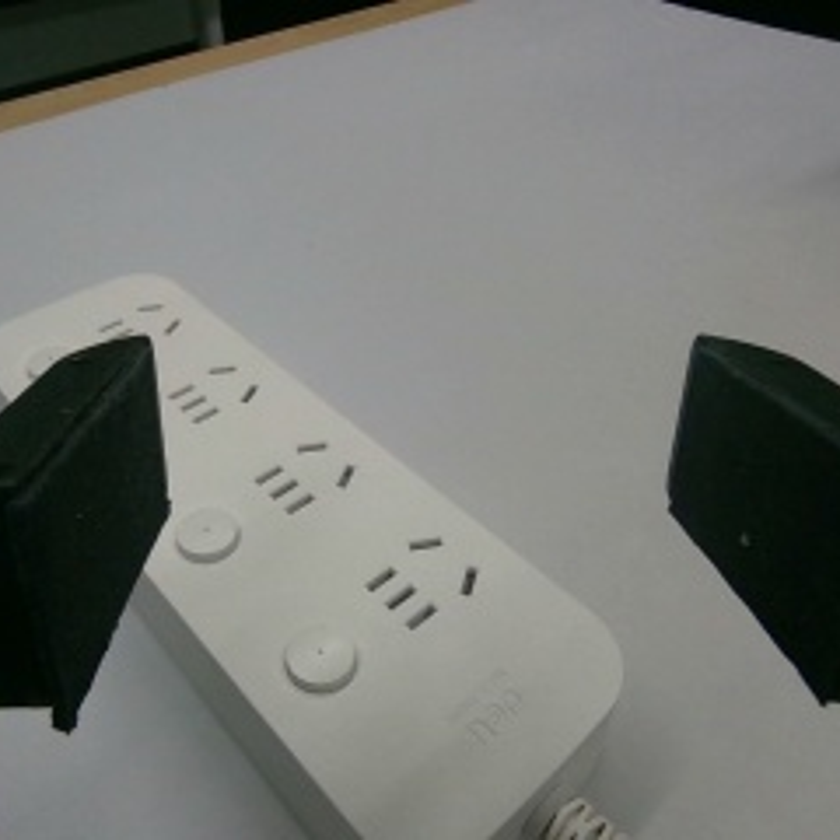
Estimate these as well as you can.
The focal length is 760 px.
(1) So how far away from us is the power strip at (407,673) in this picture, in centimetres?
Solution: about 15.2 centimetres
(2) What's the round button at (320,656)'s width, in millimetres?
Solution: about 14 millimetres
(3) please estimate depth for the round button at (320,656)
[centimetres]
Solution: about 15.4 centimetres
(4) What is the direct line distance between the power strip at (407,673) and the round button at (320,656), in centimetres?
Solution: about 1.8 centimetres
